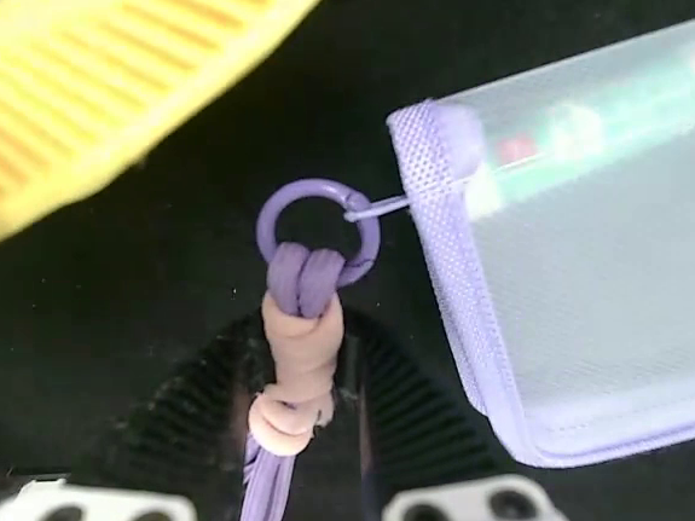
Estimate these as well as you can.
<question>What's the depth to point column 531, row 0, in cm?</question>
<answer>14.1 centimeters.</answer>
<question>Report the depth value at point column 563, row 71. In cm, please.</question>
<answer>About 14.8 centimeters from the camera.</answer>
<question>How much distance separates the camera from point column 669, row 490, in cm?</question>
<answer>It's 22.1 centimeters away.</answer>
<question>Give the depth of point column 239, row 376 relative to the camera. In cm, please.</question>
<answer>Roughly 11.1 centimeters from the viewpoint.</answer>
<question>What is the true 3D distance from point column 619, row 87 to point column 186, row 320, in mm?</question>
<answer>Estimated: 155 millimeters.</answer>
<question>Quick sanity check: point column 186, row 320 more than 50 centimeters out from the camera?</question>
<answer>No.</answer>
